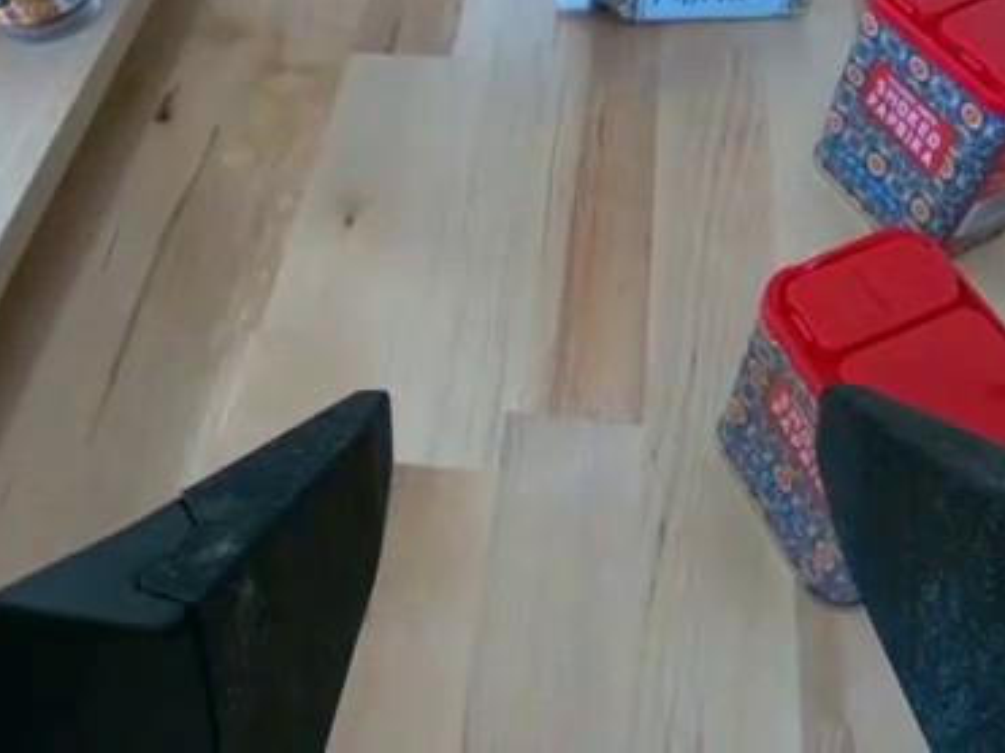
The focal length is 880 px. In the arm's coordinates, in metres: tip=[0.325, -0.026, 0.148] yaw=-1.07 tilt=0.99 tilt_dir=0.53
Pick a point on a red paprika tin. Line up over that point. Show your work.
Red paprika tin: pixel (981, 63)
Where the gripper would land: (579, 696)
Gap right in the image ~ 0.119 m
Gap up in the image ~ 0.146 m
Image right, in the arm's axes = (cos(yaw), sin(yaw)) = (cos(-1.07), sin(-1.07)) = (0.480, -0.877)
Image up, in the arm's axes = (-sin(yaw), cos(yaw)) = (0.877, 0.480)
Move = gap right * image right + gap up * image up = 0.119 * (0.480, -0.877) + 0.146 * (0.877, 0.480) = (0.185, -0.034) m
New position = tip + move = (0.325, -0.026) + (0.185, -0.034) = (0.510, -0.060) m
Length of the move = sqrt(0.185**2 + (-0.034)**2) = 0.188 m
Lined up before the move (within 0.02 m)? 0.188 >= 0.02, so no
